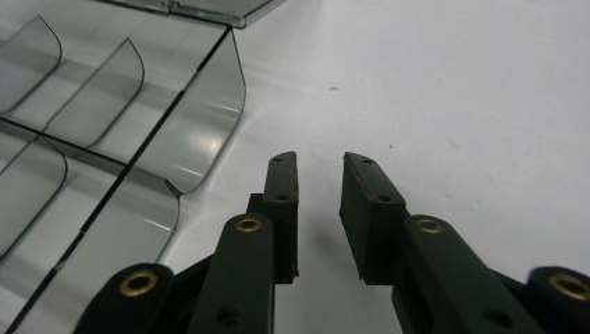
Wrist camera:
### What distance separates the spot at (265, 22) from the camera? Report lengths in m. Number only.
0.184

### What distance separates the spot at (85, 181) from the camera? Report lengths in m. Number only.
0.137

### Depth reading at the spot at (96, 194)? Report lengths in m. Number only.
0.133

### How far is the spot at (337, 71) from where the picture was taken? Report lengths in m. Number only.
0.162

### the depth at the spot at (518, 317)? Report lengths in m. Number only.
0.045

